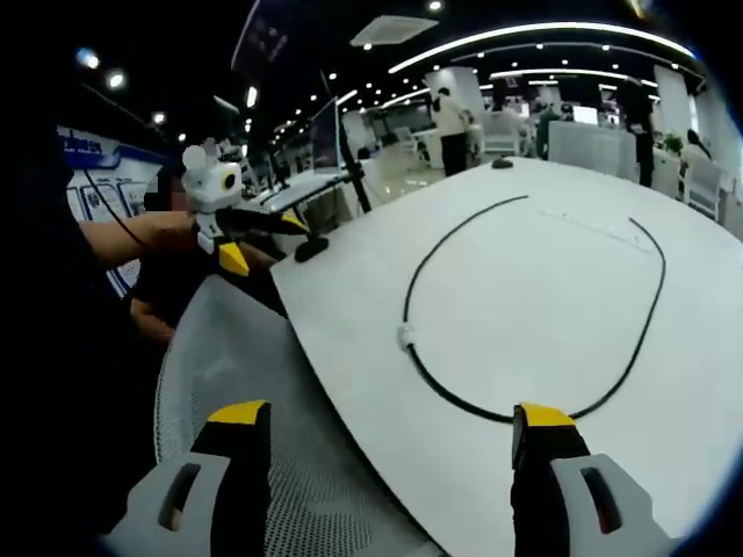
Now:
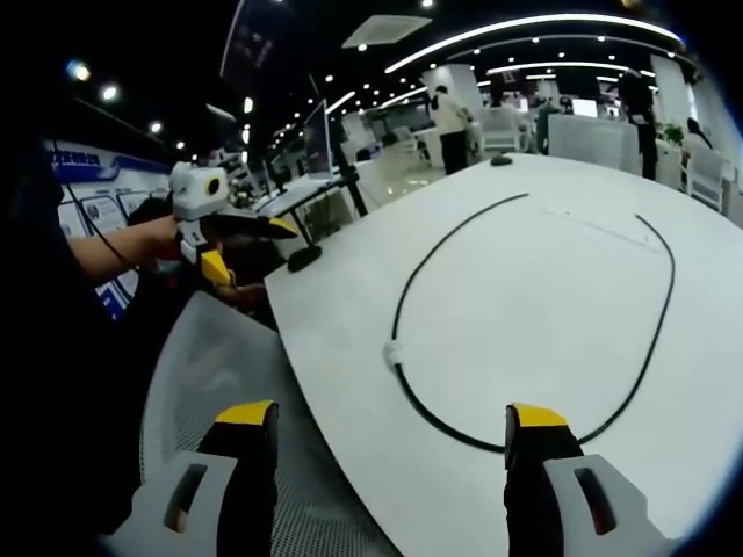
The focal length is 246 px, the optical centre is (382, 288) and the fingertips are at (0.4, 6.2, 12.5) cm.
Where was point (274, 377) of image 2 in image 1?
[286, 359]
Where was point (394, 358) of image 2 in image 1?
[406, 338]
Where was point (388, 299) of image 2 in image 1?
[396, 288]
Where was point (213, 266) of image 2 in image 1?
[231, 258]
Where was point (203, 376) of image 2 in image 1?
[219, 357]
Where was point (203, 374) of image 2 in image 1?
[219, 354]
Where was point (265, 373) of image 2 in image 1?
[278, 355]
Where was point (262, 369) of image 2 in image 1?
[275, 352]
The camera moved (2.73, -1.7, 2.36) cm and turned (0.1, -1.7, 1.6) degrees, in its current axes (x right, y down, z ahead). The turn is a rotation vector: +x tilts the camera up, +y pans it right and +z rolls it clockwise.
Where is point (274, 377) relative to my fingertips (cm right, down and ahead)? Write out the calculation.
Match in image 1: (286, 359)
Lens distortion: too large to triangulate
Estimated depth ≈ 31.2 cm
Right of the camera ≈ -15.5 cm
Down from the camera ≈ 12.8 cm
From the fingertips = (right, down, depth) - fingertips = (-15.5, 12.8, 31.2) - (0.4, 6.2, 12.5) = (-15.9, 6.6, 18.7) cm
Is that point where the fingertips would close? no
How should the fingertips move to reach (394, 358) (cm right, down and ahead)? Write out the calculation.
Match in image 1: (406, 338)
Lens distortion: small
Without the rotation = (406, 338) rotated by (-0.1, 1.7, -1.6) degrees = (415, 338)
Parallax in x = 415 - 394 = 21 px
Pixels from centre = 415 - 382 = 33 px
Depth = (focal length × move right - pixels from centre × move ahead) / parallax = (246 × 2.73 - 33 × 2.36) / 21 = (671.58 - 77.88) / 21 = 593.7 / 21 = 28.3 cm
Right of the camera ≈ 1.4 cm
Down from the camera ≈ 8.3 cm
From the fingertips = (right, down, depth) - fingertips = (1.4, 8.3, 28.3) - (0.4, 6.2, 12.5) = (1.0, 2.1, 15.8) cm
Is that point where the fingertips would close? no
